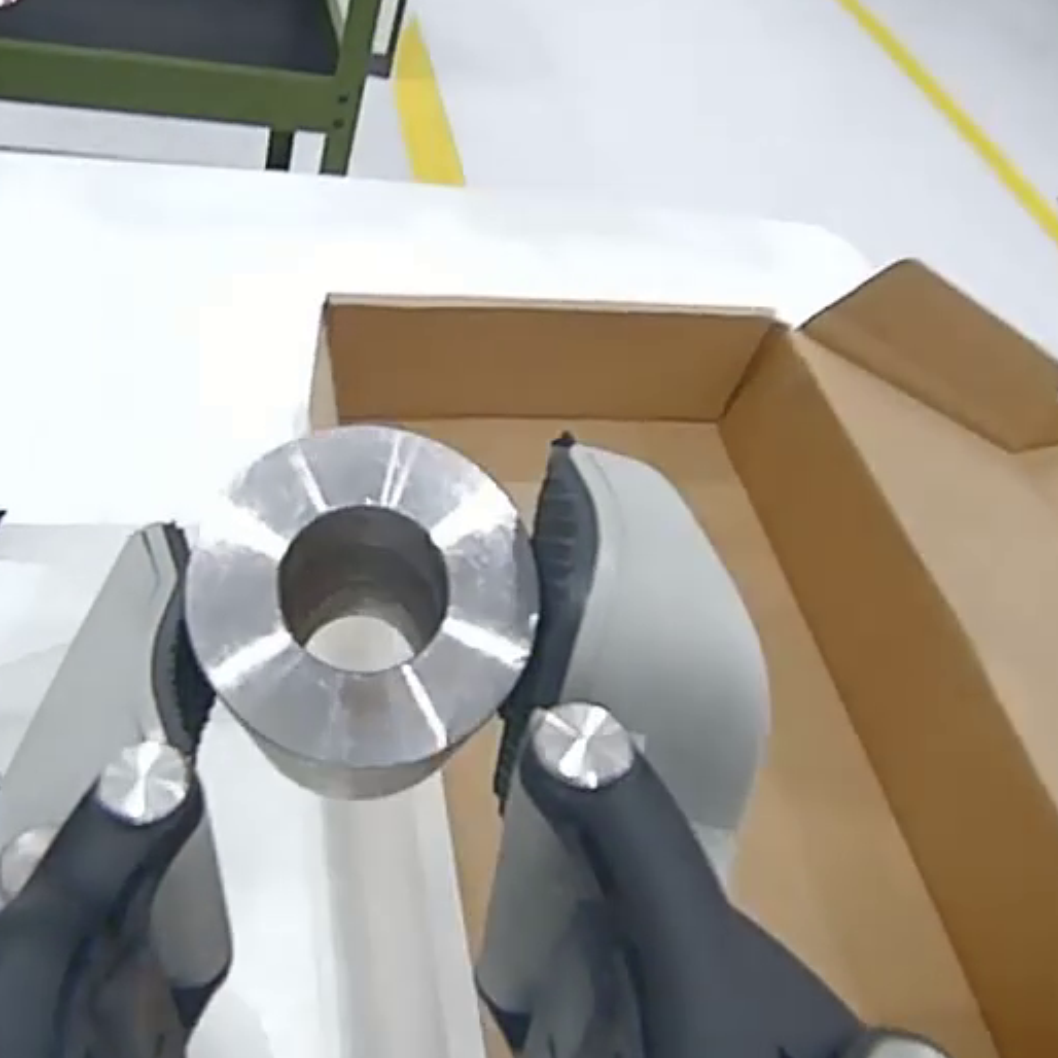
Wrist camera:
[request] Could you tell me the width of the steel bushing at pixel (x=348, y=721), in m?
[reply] 0.040 m
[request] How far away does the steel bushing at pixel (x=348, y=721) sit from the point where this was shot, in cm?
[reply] 10.7 cm
